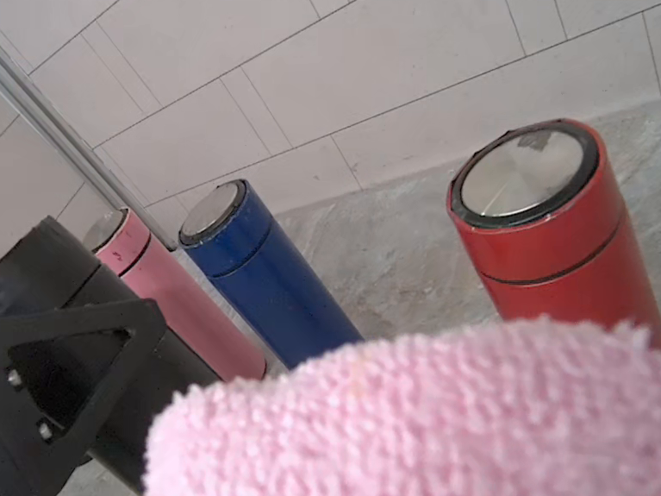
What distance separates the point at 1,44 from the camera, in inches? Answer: Its depth is about 31.0 in.
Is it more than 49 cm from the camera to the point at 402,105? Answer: Yep.
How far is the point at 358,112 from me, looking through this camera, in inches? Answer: Maybe 27.4 in.
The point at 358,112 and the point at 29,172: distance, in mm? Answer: They're about 520 mm apart.
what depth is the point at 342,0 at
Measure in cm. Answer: The point at 342,0 sits about 61.1 cm away.
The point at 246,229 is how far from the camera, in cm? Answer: About 39.7 cm.
